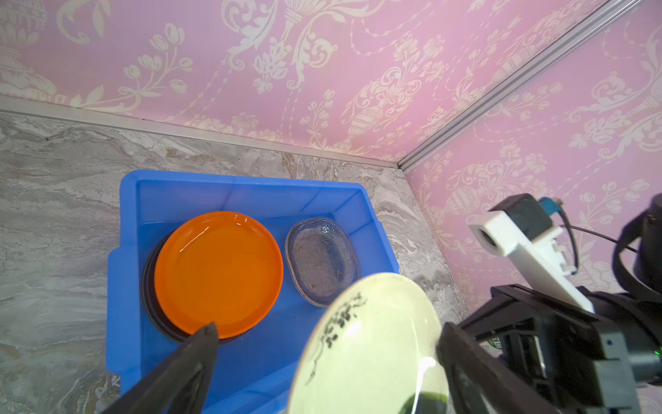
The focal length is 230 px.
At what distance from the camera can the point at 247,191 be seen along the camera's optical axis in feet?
1.053

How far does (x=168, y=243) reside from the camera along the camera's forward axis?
0.275 metres

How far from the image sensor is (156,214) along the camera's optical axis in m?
0.291

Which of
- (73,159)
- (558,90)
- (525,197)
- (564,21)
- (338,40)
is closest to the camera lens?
(525,197)

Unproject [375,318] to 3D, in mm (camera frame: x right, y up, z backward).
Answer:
(36, -82, -177)

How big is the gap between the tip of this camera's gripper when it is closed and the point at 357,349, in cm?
8.9

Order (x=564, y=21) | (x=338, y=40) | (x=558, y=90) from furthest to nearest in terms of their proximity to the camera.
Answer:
(x=558, y=90) → (x=564, y=21) → (x=338, y=40)

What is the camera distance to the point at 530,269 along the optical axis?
0.634 ft

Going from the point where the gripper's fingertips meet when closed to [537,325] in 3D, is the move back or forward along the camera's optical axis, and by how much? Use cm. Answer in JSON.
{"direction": "forward", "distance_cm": 7.7}

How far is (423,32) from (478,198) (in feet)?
1.586

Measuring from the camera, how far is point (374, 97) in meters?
0.522

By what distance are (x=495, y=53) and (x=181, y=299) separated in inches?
29.18

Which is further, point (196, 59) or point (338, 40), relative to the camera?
point (338, 40)

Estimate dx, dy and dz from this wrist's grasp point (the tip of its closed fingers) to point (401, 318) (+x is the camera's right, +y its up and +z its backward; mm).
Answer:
(60, -37, -95)

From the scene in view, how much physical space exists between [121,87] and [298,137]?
31.1cm

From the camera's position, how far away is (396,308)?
186 millimetres

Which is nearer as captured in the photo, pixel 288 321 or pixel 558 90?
pixel 288 321

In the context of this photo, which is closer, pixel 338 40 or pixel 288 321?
pixel 288 321

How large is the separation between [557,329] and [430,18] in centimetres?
44.9

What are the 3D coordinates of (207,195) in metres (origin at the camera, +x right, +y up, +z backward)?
(-0.154, 0.010, -0.295)

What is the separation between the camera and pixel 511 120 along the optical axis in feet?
2.097

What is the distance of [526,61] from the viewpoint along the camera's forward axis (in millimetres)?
589

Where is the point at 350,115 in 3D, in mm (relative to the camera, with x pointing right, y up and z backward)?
(50, 192, -546)

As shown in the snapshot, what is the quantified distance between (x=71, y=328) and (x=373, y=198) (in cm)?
57.4

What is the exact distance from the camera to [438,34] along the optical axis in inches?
17.09

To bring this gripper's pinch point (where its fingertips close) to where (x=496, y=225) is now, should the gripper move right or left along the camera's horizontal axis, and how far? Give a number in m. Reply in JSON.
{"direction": "right", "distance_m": 0.137}

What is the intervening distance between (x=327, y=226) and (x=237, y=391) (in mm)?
265
